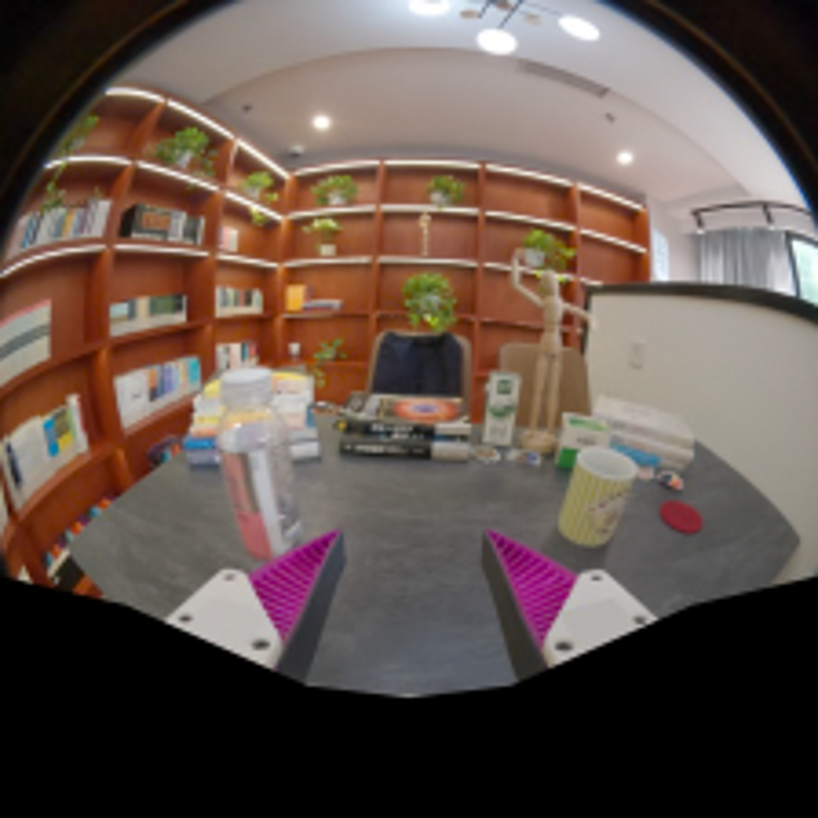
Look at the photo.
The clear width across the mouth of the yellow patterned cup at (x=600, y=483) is 7.2 centimeters.
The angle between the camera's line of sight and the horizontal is 18 degrees.
